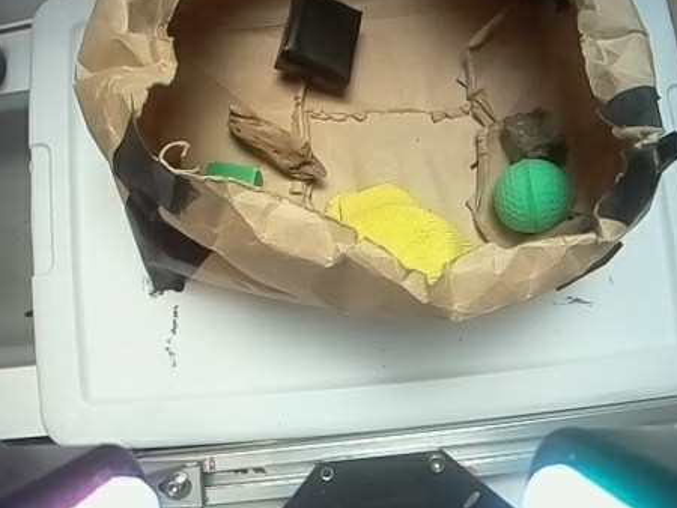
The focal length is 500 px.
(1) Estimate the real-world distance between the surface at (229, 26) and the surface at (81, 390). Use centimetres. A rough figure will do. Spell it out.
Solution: Twenty-four centimetres.
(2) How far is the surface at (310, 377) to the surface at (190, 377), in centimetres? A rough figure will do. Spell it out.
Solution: Seven centimetres.
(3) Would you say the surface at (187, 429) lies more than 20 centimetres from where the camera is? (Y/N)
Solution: Y.
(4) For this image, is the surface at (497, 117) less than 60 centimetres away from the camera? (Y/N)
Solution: Y.
